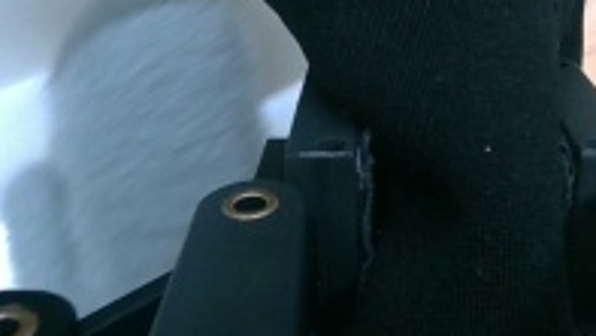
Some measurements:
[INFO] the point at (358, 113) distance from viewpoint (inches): 3.6
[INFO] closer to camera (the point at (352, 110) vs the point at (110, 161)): point at (352, 110)
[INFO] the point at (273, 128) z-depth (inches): 12.0
